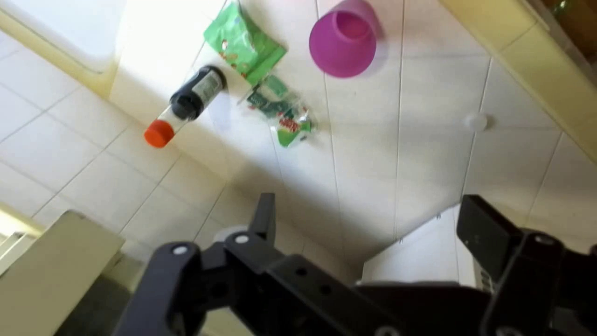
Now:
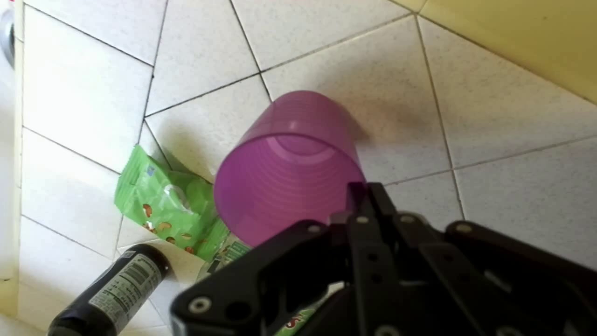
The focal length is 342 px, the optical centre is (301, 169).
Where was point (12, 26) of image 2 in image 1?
out of view
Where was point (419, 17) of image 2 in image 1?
out of view
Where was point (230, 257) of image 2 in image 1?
[266, 84]
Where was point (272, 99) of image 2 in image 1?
out of view
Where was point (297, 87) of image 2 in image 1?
out of view
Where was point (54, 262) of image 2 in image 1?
[145, 66]
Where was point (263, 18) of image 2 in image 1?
out of view
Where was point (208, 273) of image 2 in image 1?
[252, 91]
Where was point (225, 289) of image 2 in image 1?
on the gripper
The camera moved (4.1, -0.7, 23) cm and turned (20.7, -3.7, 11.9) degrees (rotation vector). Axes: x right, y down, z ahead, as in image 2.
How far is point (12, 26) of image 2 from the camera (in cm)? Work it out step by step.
Match in image 1: out of view, so can't triangulate
Depth ≈ 26.7 cm
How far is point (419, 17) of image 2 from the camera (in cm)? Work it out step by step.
Match in image 1: out of view, so can't triangulate
Depth ≈ 20.9 cm
